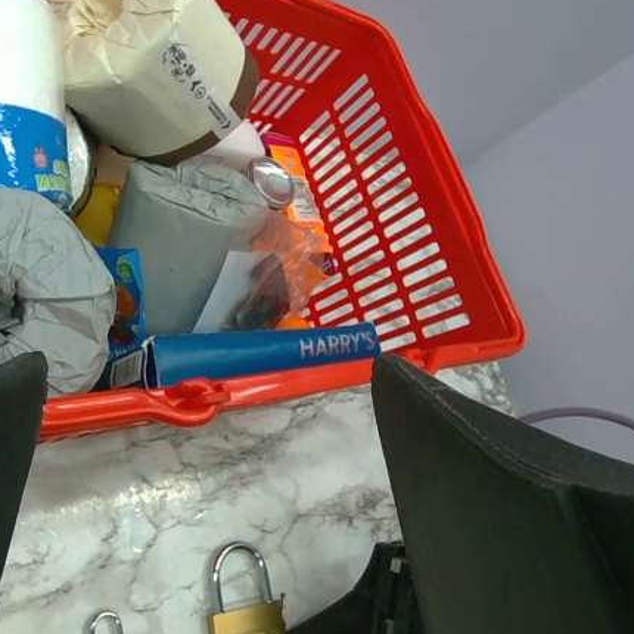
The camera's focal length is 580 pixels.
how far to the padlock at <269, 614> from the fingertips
Something like 0.403 meters.
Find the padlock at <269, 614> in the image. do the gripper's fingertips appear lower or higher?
In the image, the gripper's fingertips appear higher than the padlock at <269, 614>.
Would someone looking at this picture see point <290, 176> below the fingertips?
No.
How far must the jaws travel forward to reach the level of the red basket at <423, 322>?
0.209 meters forward.
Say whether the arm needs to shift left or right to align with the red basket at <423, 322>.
That's right.
